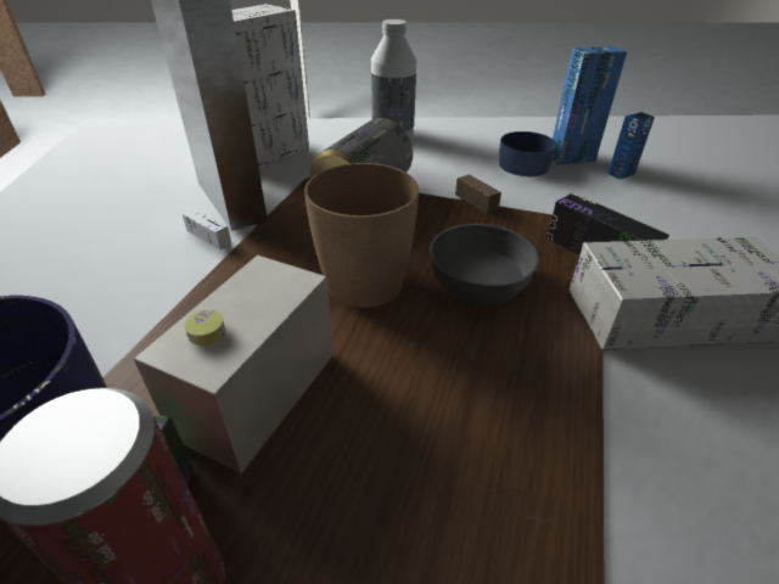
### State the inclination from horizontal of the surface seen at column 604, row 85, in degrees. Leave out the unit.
90

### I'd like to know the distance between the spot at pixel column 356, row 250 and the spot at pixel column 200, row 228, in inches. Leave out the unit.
8.1

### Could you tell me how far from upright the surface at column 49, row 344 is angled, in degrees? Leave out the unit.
1

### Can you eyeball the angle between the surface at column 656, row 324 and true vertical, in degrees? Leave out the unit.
0

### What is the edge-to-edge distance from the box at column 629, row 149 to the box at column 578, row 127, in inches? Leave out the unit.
1.3

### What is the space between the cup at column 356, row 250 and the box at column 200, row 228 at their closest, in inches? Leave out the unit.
4.4

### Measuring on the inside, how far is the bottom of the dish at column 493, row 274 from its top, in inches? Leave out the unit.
0.9

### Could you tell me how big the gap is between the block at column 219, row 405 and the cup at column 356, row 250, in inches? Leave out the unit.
1.8

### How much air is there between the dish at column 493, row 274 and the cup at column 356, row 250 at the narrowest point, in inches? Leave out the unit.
0.7

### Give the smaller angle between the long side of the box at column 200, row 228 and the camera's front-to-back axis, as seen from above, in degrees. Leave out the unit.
53

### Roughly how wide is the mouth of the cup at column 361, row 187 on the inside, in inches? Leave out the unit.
3.4

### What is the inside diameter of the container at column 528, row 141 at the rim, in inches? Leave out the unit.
2.6

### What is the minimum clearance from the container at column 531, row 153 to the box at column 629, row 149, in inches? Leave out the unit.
2.7

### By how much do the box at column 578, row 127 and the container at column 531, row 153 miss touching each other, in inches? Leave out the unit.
0.4

